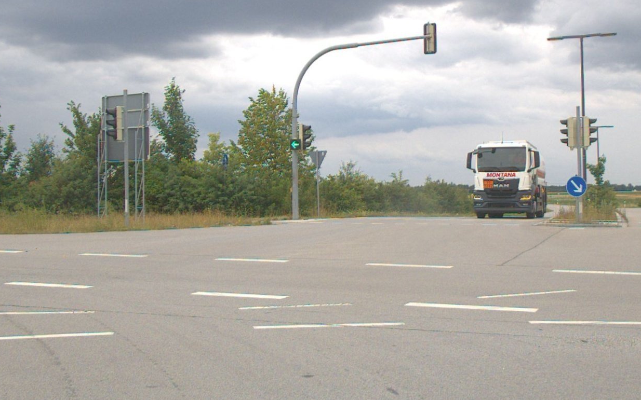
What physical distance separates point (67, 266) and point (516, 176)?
2336cm

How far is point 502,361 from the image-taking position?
670cm

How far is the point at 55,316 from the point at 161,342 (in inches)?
85.3

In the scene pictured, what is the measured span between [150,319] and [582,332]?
14.2 ft

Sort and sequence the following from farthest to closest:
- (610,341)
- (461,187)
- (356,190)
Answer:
1. (461,187)
2. (356,190)
3. (610,341)

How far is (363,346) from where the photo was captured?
24.3 feet

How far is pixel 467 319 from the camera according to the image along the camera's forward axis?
8579 millimetres

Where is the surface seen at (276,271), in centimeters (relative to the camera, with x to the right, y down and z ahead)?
(-68, 105, 1306)

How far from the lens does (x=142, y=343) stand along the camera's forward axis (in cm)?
764

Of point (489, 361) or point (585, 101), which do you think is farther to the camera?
point (585, 101)

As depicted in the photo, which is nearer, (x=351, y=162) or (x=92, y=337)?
(x=92, y=337)

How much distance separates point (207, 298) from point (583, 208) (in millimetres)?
19575

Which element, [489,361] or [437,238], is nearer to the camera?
[489,361]

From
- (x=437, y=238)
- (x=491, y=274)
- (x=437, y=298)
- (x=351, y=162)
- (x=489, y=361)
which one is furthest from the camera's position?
(x=351, y=162)

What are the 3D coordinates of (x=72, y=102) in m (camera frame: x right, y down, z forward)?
(-10.79, -4.05, 36.49)

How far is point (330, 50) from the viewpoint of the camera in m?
29.9

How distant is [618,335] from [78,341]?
4945 millimetres

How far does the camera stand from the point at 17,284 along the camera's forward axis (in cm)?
1192

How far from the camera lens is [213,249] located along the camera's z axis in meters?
17.1

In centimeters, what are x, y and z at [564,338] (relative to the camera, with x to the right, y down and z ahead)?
(220, 119, 760)

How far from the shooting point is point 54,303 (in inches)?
401

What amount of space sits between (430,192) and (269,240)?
42.7 m

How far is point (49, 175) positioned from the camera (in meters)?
34.9
